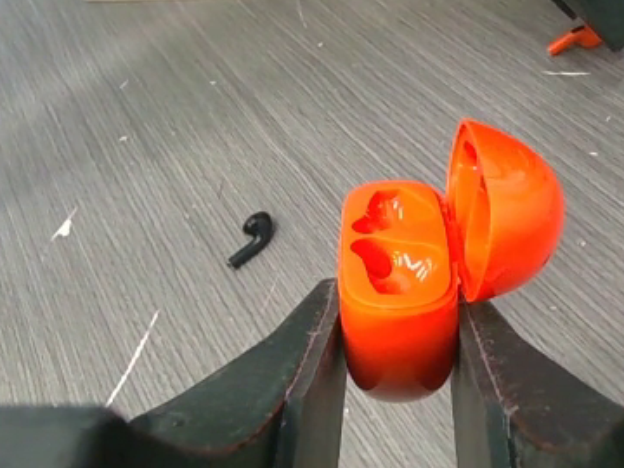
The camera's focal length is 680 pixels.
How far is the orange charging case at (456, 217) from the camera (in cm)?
11.6
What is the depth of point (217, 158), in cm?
38.9
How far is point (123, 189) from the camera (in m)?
0.389
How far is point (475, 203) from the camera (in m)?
0.118
